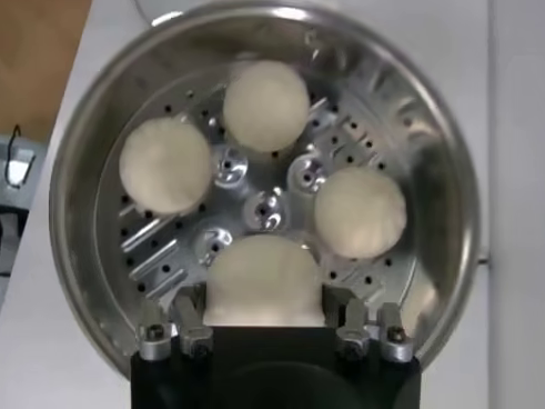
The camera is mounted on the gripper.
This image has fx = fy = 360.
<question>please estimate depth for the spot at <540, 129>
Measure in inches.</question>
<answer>18.1</answer>
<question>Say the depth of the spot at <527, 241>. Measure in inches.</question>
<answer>17.6</answer>
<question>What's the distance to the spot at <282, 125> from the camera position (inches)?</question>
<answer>11.8</answer>
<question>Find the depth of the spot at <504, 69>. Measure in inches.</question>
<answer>21.2</answer>
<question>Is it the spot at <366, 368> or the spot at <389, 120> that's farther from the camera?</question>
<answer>spot at <389, 120></answer>
